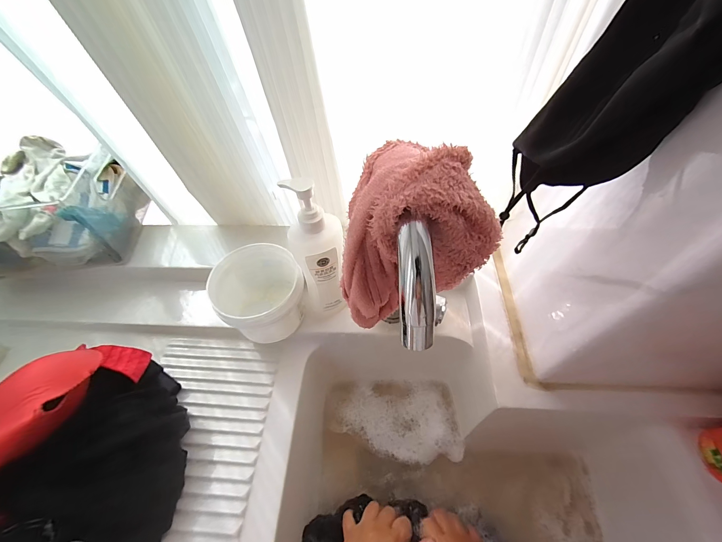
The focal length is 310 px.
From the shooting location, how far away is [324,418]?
0.530m

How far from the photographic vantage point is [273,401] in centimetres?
43.3

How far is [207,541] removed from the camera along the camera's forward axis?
34.1cm

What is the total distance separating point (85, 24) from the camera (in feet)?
0.941

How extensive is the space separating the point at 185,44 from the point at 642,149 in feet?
1.326

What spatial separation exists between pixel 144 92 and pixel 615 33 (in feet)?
1.414

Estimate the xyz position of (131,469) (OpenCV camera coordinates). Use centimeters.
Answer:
(-25.8, 22.3, 34.8)

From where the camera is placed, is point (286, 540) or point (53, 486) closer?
point (53, 486)

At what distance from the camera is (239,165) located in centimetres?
43.5

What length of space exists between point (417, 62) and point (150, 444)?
0.536 metres

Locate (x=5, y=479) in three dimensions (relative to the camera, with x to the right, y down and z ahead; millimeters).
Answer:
(-335, 197, 292)

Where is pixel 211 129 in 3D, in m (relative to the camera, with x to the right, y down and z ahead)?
(-0.186, -0.177, 0.386)

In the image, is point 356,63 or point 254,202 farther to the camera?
point 254,202

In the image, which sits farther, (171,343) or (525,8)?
(171,343)

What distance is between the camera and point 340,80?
0.355 meters

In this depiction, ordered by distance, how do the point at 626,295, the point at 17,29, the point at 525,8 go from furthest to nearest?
the point at 17,29, the point at 525,8, the point at 626,295

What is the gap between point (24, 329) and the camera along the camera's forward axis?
1.674ft

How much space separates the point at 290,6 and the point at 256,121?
137 millimetres

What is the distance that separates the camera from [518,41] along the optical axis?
0.298m

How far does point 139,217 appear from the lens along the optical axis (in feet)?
1.889

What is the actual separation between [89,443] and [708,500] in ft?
2.191

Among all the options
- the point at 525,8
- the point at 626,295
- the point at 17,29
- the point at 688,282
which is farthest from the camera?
the point at 17,29

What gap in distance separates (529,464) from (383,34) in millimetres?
611
